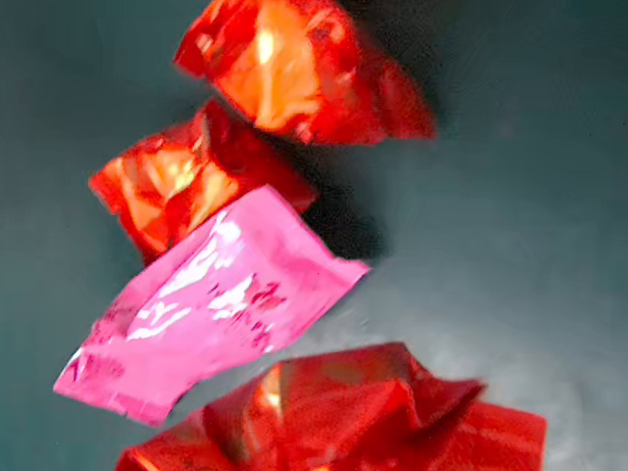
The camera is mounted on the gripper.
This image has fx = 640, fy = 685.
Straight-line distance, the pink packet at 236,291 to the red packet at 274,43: 8 cm.
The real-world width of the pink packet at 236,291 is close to 5 cm.
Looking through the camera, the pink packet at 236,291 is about 23 cm away.
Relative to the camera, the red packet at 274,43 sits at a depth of 21 cm.
